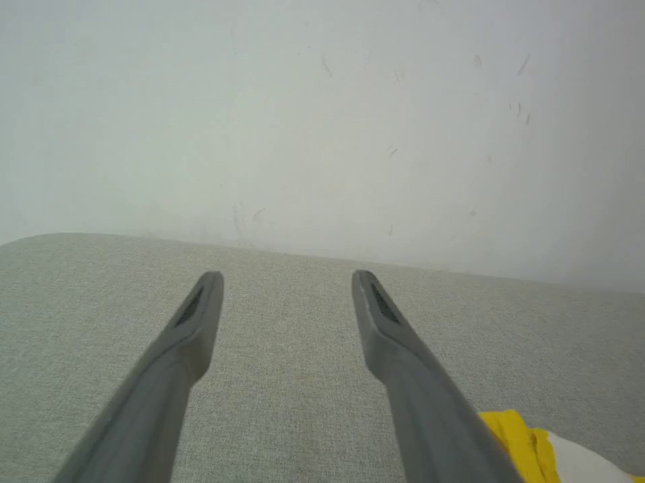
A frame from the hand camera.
Input: In the actual world, pixel (510, 144) is how far from pixel (387, 128)? A rough figure will do. Use a full sentence.
Output: distance from pixel (510, 144) to pixel (387, 128) is roughly 187 millimeters
Input: Tell me which of pixel (26, 352) and pixel (549, 51) sits nearer to the lens. Use a full sentence.
Output: Of pixel (26, 352) and pixel (549, 51), the lower depth value goes to pixel (26, 352).
Input: Is distance camera to pixel (387, 128) smaller than 250 millimeters?
Output: nope
